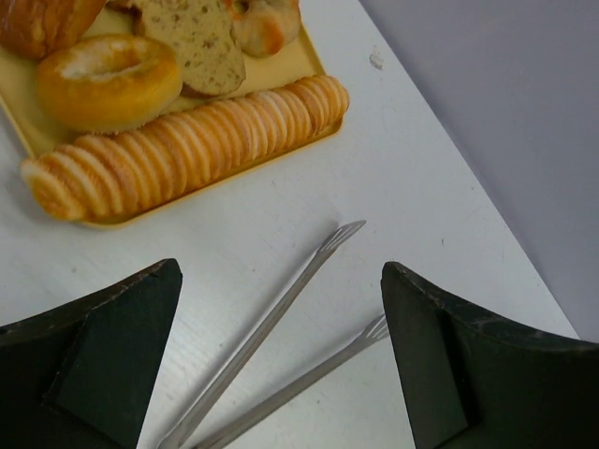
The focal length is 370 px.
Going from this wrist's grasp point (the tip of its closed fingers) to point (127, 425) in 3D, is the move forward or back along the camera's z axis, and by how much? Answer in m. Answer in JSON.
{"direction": "back", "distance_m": 0.043}

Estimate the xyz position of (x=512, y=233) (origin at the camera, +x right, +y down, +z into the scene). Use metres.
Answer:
(0.397, 0.010, 0.658)

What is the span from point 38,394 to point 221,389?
9.61 inches

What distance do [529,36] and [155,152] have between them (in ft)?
1.533

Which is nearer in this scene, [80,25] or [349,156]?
[80,25]

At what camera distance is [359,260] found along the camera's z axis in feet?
1.351

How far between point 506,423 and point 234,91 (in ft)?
1.031

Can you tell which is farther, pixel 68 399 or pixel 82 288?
pixel 82 288

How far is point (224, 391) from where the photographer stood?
0.294 meters

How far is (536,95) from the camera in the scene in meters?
0.487

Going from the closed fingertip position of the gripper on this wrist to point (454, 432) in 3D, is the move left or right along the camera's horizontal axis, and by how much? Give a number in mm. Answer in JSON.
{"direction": "right", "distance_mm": 42}

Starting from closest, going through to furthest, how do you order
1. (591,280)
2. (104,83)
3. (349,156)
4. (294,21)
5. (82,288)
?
(104,83) → (82,288) → (294,21) → (349,156) → (591,280)

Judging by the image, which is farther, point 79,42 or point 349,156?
point 349,156

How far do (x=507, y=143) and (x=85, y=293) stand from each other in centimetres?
58.3

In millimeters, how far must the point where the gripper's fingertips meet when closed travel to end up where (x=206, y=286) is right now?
170

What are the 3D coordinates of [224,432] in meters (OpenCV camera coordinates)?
(-0.054, 0.161, 0.287)

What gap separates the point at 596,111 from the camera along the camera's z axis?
466 mm

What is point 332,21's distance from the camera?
0.469 m

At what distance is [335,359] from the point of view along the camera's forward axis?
0.366 m

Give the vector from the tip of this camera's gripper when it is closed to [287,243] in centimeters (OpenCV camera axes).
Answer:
(0.1, -0.2, 20.9)

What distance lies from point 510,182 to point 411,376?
591mm

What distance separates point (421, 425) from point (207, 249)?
235 millimetres

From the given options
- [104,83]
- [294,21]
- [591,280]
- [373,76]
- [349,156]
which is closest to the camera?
[104,83]

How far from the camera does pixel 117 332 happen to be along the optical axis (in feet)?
0.327

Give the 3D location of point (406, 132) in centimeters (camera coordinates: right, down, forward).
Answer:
(16.1, -13.5, 51.5)

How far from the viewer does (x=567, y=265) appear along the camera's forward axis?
0.649 metres

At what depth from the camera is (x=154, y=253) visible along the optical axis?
284 mm
